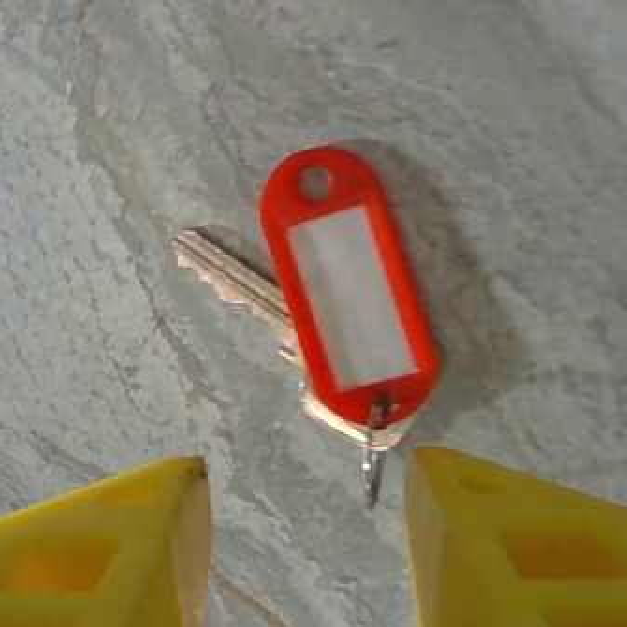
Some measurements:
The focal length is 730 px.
[request] the depth at the key at (345, 294) in cm? Digits only.
[reply] 12.7
[request] How far above or below the gripper's pointing line is the key at (345, 294) in the wrist camera image in cm?
[reply] up by 0.4
[request] Lateral offset, tool tip to the key at (345, 294) in cm?
[reply] right by 0.7
